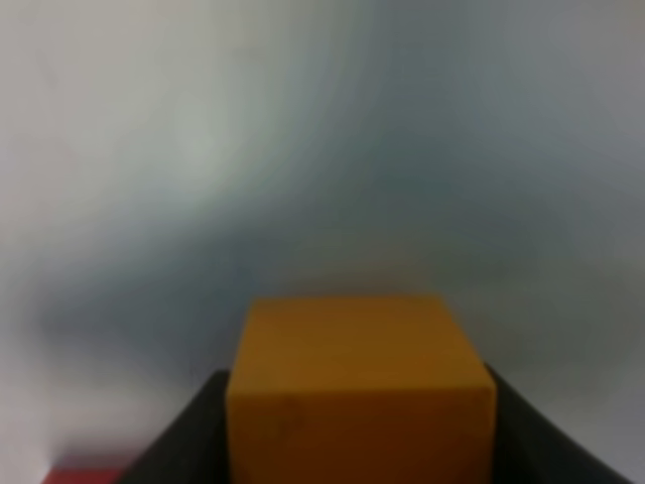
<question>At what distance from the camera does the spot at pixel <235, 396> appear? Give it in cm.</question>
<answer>Its depth is about 9.6 cm.</answer>
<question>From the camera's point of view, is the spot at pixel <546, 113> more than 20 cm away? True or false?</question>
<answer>false</answer>
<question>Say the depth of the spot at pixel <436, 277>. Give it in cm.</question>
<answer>It's 12.7 cm away.</answer>
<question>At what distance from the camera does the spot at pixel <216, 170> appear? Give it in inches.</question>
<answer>It's about 4.8 in away.</answer>
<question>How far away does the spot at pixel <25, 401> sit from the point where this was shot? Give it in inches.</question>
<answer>Depth: 5.4 in.</answer>
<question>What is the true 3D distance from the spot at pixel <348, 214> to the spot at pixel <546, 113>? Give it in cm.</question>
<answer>approx 4.3 cm</answer>
